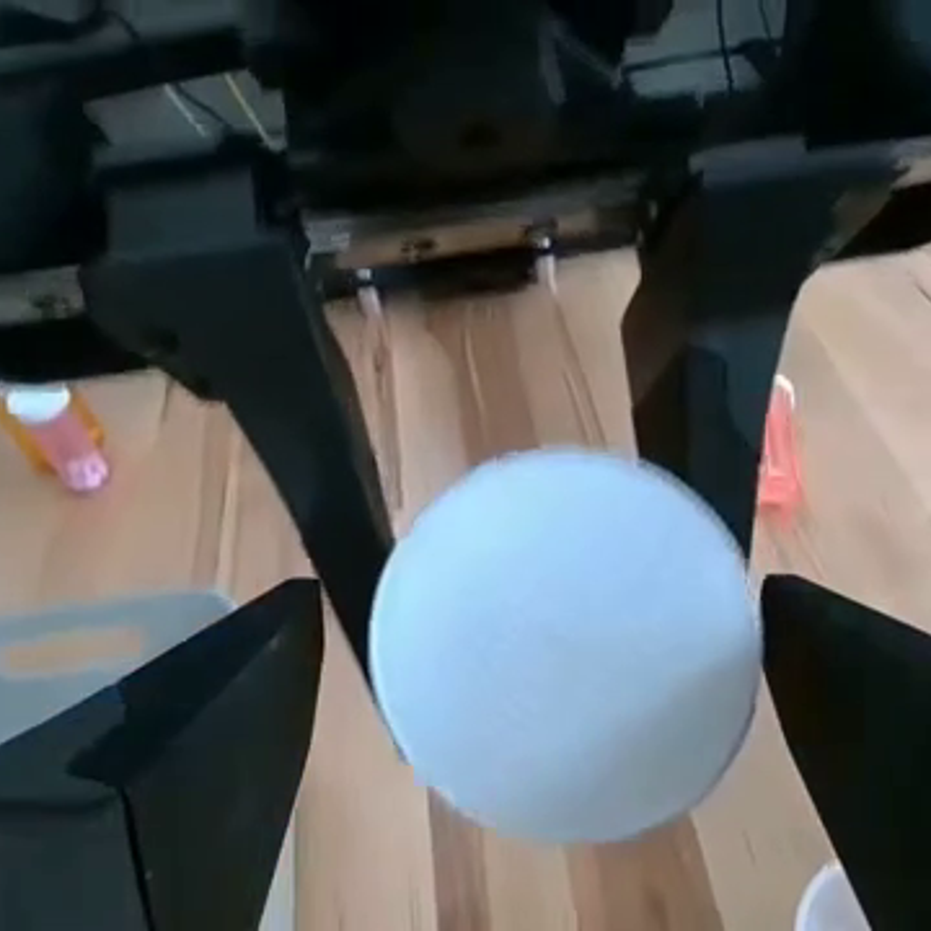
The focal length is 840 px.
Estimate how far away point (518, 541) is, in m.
0.10
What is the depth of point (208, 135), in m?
0.12
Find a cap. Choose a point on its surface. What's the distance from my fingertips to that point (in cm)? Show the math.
Where the fingertips would meet: at (556, 605), depth ≈ 10.9 cm
Cap: at (565, 647), depth ≈ 9.6 cm
Forward = object depth − fingertip depth = 9.6 − 10.9 = -1.3 cm
Right of the fingertips ≈ 0.0 cm
Down from the fingertips ≈ 0.3 cm
Straight-line distance = √(forward² + right² + down²) = √((-1.3)² + 0.0² + 0.3²) = 1.3 cm
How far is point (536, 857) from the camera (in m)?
0.28
